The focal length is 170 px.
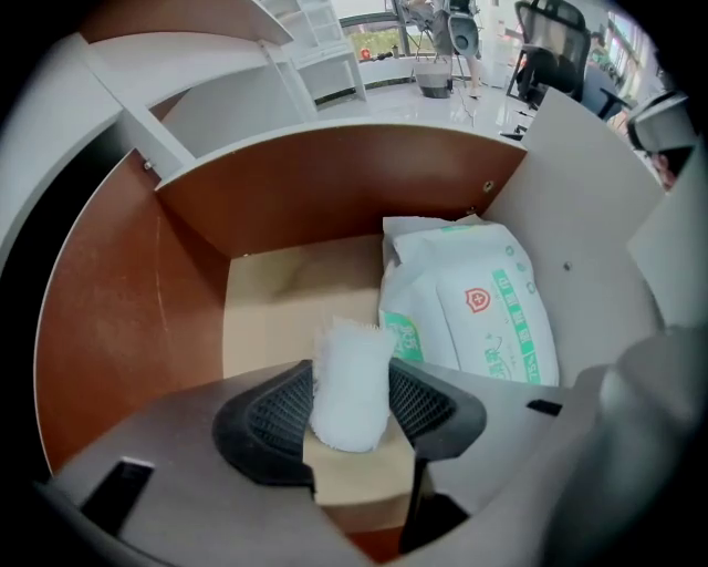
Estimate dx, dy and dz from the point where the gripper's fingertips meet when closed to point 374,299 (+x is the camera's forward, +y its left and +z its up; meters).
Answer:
(0.019, -0.007, 0.040)

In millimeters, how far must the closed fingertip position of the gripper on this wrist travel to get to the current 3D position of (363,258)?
81

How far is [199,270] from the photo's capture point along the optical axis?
105 millimetres

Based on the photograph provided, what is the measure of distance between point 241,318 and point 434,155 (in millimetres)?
191

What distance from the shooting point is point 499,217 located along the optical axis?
0.127m

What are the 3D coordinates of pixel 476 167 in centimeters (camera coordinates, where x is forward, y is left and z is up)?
(9.4, -9.0, 8.5)

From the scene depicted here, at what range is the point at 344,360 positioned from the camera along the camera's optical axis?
0.088 metres

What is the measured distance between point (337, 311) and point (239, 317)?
87 millimetres

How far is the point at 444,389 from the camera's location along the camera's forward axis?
0.054 metres

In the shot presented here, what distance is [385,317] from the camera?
110 millimetres

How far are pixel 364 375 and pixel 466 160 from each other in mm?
155

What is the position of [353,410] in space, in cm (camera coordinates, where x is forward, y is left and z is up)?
(8.0, 0.1, -7.1)

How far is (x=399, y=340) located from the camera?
4.11 inches

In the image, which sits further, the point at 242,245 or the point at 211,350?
the point at 242,245

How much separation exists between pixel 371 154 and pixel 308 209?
0.059 meters

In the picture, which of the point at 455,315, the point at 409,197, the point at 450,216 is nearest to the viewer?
the point at 455,315

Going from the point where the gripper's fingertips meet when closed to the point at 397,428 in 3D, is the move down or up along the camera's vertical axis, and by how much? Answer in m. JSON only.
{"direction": "down", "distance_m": 0.061}

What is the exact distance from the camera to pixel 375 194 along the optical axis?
0.368ft

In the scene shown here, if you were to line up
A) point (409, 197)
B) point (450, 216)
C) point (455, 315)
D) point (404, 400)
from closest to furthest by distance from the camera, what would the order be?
1. point (404, 400)
2. point (455, 315)
3. point (409, 197)
4. point (450, 216)

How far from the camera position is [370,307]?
0.418 feet

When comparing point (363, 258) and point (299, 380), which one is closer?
point (299, 380)

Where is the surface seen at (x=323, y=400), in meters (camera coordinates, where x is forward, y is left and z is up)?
(0.084, 0.018, -0.068)

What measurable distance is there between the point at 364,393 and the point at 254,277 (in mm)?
131

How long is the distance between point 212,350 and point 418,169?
20.4 centimetres

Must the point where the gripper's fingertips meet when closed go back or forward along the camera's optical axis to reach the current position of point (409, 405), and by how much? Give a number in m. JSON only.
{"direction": "back", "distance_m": 0.040}

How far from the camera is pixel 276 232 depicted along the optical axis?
5.12 inches

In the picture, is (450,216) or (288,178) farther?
(450,216)
